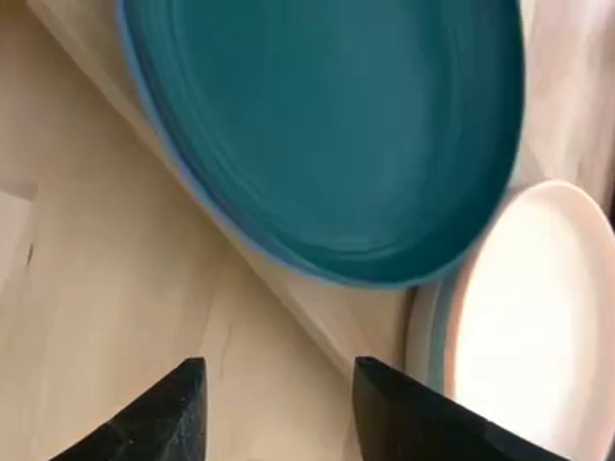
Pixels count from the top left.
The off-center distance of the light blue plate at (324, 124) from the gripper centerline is 2.2 centimetres right.
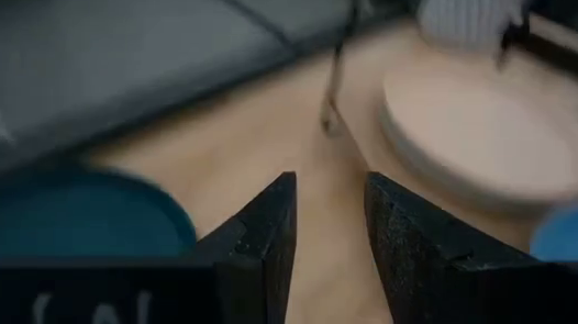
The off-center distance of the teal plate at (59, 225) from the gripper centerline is 18.9 centimetres left.
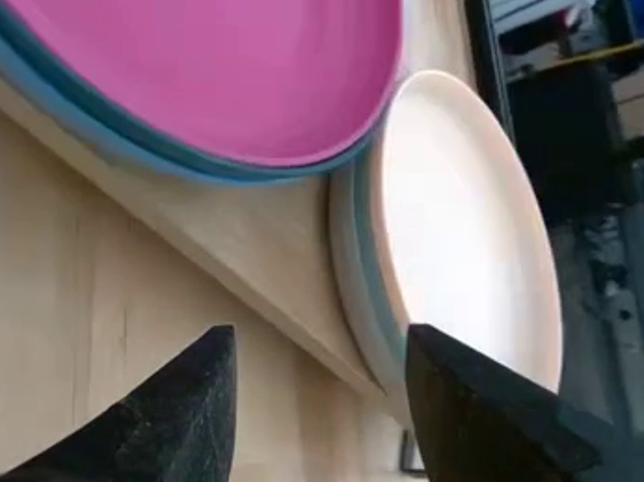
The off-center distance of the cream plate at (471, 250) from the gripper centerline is 9.7 centimetres right.
